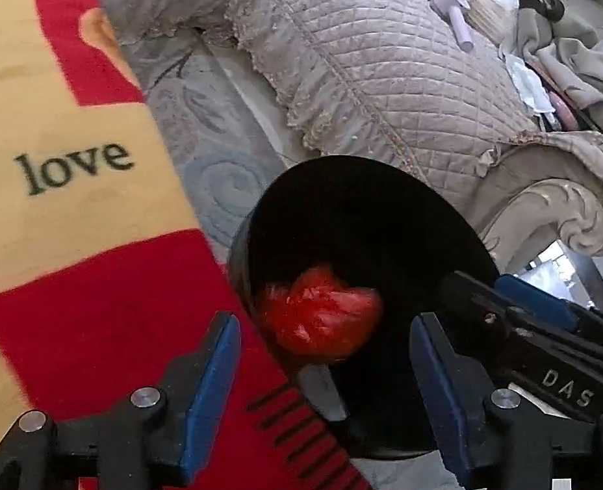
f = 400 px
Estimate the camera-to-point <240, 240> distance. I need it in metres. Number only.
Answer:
0.202
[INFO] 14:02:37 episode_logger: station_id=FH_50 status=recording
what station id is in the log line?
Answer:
FH_50
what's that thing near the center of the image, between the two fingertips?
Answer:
It's a shiny, crumpled red thing that looks like plastic or a wrapper.
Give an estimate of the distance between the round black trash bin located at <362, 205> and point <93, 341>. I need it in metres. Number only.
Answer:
0.215
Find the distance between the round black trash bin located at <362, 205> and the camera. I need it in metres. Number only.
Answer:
0.295
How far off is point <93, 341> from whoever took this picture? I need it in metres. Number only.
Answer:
0.132
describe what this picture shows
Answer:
A gripper is over a black bin with something red and crumpled inside, next to a red and tan fabric with 'love' on it and a quilted beige piece of furniture.
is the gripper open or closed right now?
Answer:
The gripper is open, with a wide gap between its fingers.
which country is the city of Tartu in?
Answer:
Estonia
